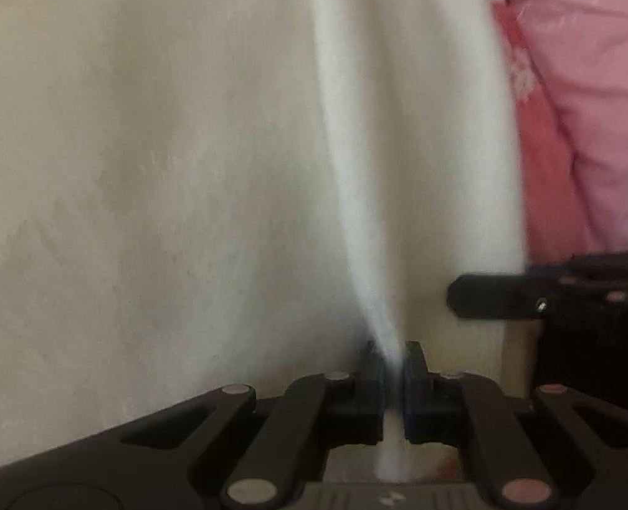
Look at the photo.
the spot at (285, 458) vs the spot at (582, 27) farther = the spot at (582, 27)
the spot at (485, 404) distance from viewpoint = 0.085 m
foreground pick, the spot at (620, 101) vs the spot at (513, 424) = the spot at (513, 424)
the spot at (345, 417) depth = 0.093 m
